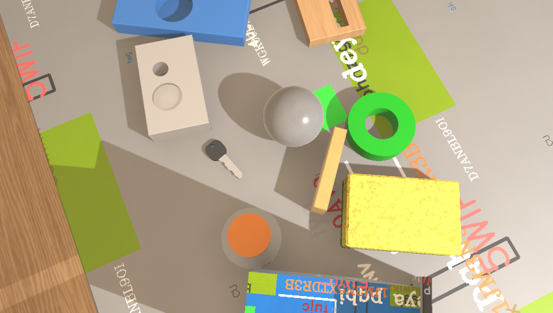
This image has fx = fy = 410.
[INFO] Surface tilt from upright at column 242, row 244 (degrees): 90
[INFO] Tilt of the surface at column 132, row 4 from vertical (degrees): 90
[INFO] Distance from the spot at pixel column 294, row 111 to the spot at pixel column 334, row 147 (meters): 0.05
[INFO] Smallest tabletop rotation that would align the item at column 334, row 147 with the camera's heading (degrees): 15
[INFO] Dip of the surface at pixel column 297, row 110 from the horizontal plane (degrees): 10
